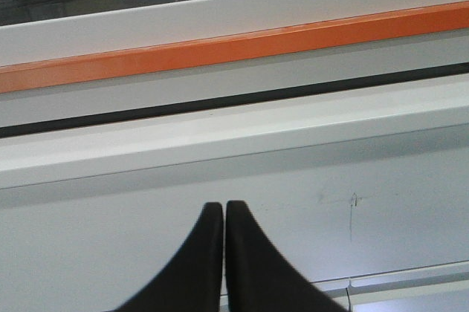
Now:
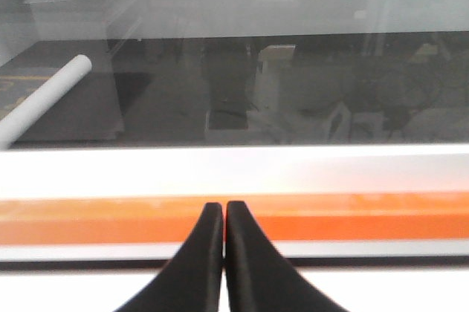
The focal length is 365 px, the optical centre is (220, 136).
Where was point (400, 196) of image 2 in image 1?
[320, 21]
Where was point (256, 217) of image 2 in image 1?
[218, 41]
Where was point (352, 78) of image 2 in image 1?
hidden
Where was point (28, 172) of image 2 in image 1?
[54, 32]
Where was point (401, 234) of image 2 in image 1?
[322, 42]
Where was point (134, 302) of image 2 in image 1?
on the gripper
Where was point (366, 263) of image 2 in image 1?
[310, 91]
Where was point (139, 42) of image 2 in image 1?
hidden
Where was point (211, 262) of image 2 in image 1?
on the gripper
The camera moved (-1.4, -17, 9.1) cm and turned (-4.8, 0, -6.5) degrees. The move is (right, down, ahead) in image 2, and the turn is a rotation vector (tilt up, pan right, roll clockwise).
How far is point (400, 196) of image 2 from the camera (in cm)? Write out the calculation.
Match in image 1: (320, 21)
Lens distortion: small
Corrected for the turn = (320, 21) rotated by (4.8, 0, 6.5) degrees = (337, -1)
Disparity in y = -1 − 196 = -197 px
Pixels from centre = -1 − 136 = -137 px
Depth = (focal length × move down − pixels from centre × move ahead) ÷ disparity = (365 × (-17) − (-137) × 9.1) ÷ (-197) = (-6205 − (-1246.7)) ÷ (-197) = -4958.3 ÷ (-197) = 25.2 cm
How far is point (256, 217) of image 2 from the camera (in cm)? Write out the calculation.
Match in image 1: (218, 41)
Lens distortion: small
Corrected for the turn = (218, 41) rotated by (4.8, 0, 6.5) degrees = (231, 8)
Disparity in y = 8 − 217 = -209 px
Pixels from centre = 8 − 136 = -128 px
Depth = (focal length × move down − pixels from centre × move ahead) ÷ disparity = (365 × (-17) − (-128) × 9.1) ÷ (-209) = (-6205 − (-1164.8)) ÷ (-209) = -5040.2 ÷ (-209) = 24.1 cm
